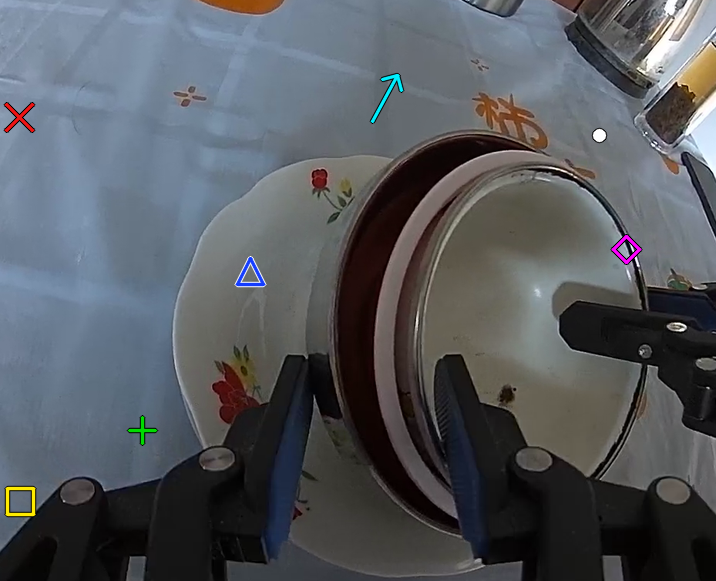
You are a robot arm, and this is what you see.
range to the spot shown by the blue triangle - 18 cm
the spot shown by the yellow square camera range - 13 cm
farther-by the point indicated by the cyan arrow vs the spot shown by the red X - 13 cm
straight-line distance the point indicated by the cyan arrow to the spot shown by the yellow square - 36 cm
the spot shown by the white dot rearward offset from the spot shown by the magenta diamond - 27 cm
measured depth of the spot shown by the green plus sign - 16 cm
